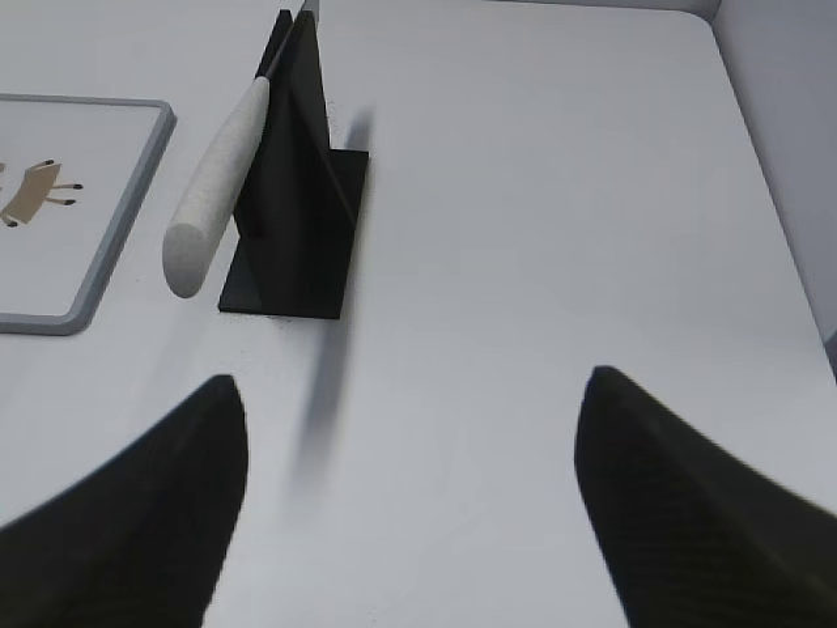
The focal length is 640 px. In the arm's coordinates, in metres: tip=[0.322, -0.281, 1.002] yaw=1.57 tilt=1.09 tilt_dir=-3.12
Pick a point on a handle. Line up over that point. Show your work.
Handle: pixel (216, 183)
Going straight down, the gripper lands: below the picture
Error right in the picture ≈ -0.087 m
Error up in the picture ≈ 0.158 m
Picture right, in the arm's axes = (cos(yaw), sin(yaw)) = (cos(1.57), sin(1.57)) = (0.001, 1.000)
Picture up, in the arm's axes = (-sin(yaw), cos(yaw)) = (-1.000, 0.001)
Move = error right * picture right + error up * picture up = -0.087 * (0.001, 1.000) + 0.158 * (-1.000, 0.001) = (-0.158, -0.087) m
Goal = tip + move = (0.322, -0.281) + (-0.158, -0.087) = (0.164, -0.368) m
Length of the move = sqrt((-0.158)^2 + (-0.087)^2) = 0.180 m
Lined up before the move (within 0.02 m)? 0.180 >= 0.02, so no
